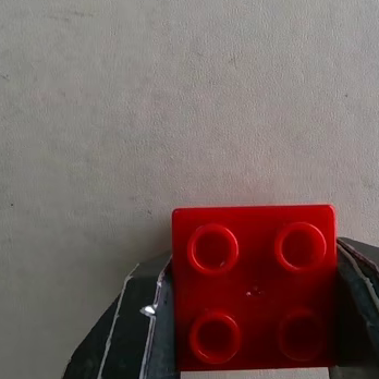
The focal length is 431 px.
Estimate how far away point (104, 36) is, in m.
0.12
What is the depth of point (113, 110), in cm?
11.4
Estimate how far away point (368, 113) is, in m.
0.12
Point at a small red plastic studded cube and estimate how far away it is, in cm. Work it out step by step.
Location: (251, 284)
Edge pixels: (253, 207), (257, 369)
Size in pixels = sqrt((257 - 253)^2 + (369 - 207)^2) = 162 px
True size ≈ 3.1 cm
Depth = focal length * true size / size in pixels = 431 * 3.1 / 162 = 8.2 cm
